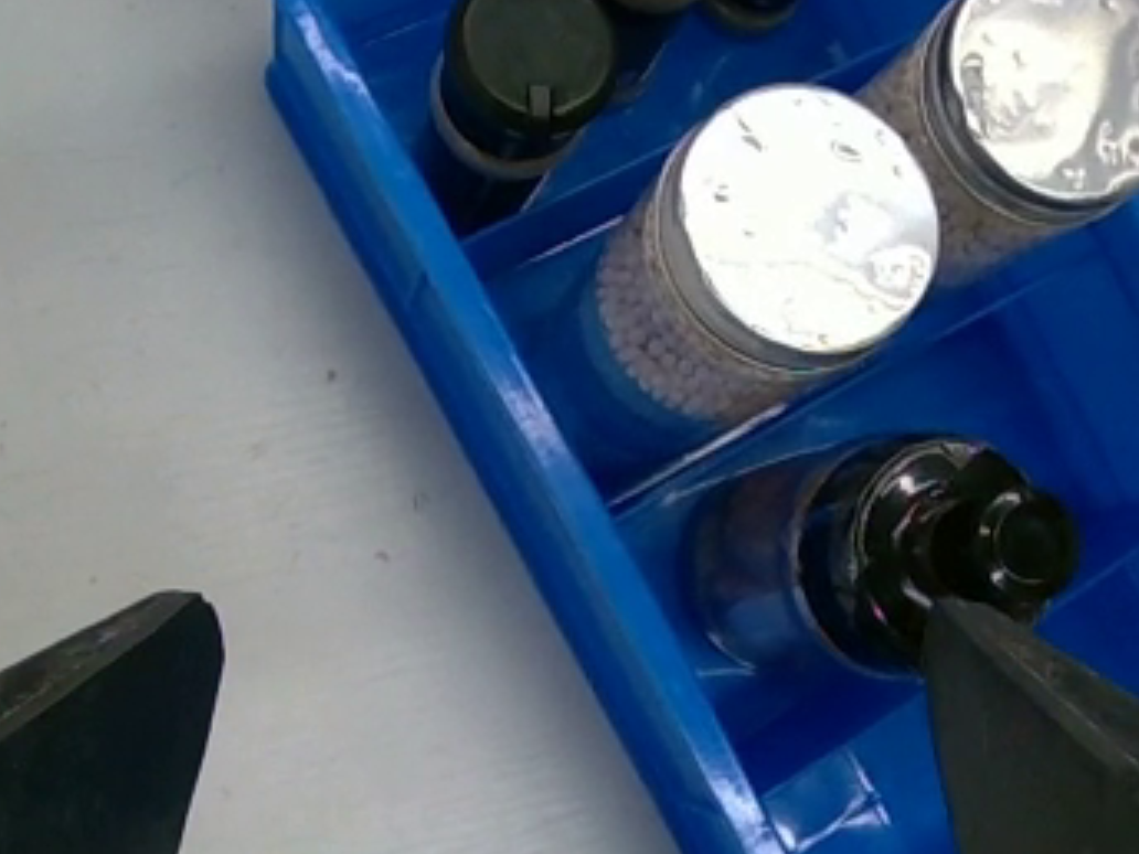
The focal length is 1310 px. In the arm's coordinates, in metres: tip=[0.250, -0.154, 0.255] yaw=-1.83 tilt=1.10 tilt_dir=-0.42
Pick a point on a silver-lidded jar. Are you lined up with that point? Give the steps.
Silver-lidded jar: at (1038, 94)
Going straight down, the gripper lands at: (349, 688)
Error right in the picture ≈ 0.124 m
Error up in the picture ≈ 0.123 m
Picture right, in the arm's axes = (cos(yaw), sin(yaw)) = (cos(-1.83), sin(-1.83)) = (-0.256, -0.967)
Picture up, in the arm's axes = (-sin(yaw), cos(yaw)) = (0.967, -0.256)
Move = error right * picture right + error up * picture up = 0.124 * (-0.256, -0.967) + 0.123 * (0.967, -0.256) = (0.087, -0.151) m
Goal = tip + move = (0.250, -0.154) + (0.087, -0.151) = (0.337, -0.305) m
Distance to move = sqrt(0.087^2 + (-0.151)^2) = 0.174 m
Lined up (within 0.02 m)? 0.174 >= 0.02, so no
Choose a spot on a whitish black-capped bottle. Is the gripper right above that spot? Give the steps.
Whitish black-capped bottle: at (521, 77)
Going straight down, the gripper lands at: (349, 688)
Error right in the picture ≈ 0.021 m
Error up in the picture ≈ 0.133 m
Picture right, in the arm's axes = (cos(yaw), sin(yaw)) = (cos(-1.83), sin(-1.83)) = (-0.256, -0.967)
Picture up, in the arm's axes = (-sin(yaw), cos(yaw)) = (0.967, -0.256)
Move = error right * picture right + error up * picture up = 0.021 * (-0.256, -0.967) + 0.133 * (0.967, -0.256) = (0.123, -0.054) m
Goal = tip + move = (0.250, -0.154) + (0.123, -0.054) = (0.373, -0.208) m
Distance to move = sqrt(0.123^2 + (-0.054)^2) = 0.134 m
Lined up (within 0.02 m)? 0.134 >= 0.02, so no
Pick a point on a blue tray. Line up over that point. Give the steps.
Blue tray: at (1087, 359)
Going straight down, the gripper lands at: (349, 688)
Error right in the picture ≈ 0.218 m
Error up in the picture ≈ 0.103 m
Picture right, in the arm's axes = (cos(yaw), sin(yaw)) = (cos(-1.83), sin(-1.83)) = (-0.256, -0.967)
Picture up, in the arm's axes = (-sin(yaw), cos(yaw)) = (0.967, -0.256)
Move = error right * picture right + error up * picture up = 0.218 * (-0.256, -0.967) + 0.103 * (0.967, -0.256) = (0.044, -0.237) m
Goal = tip + move = (0.250, -0.154) + (0.044, -0.237) = (0.294, -0.391) m
Distance to move = sqrt(0.044^2 + (-0.237)^2) = 0.241 m
Lined up before moving (within 0.02 m)? 0.241 >= 0.02, so no
